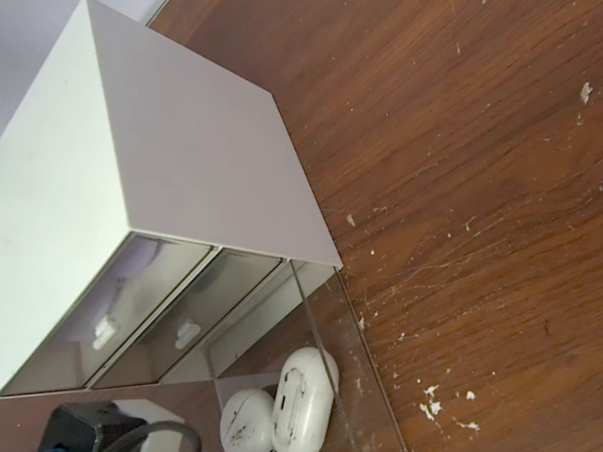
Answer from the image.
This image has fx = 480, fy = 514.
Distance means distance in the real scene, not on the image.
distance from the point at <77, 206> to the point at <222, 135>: 0.100 m.
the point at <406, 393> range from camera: 0.281 m.
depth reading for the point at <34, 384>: 0.311 m.
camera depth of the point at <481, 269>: 0.260 m.
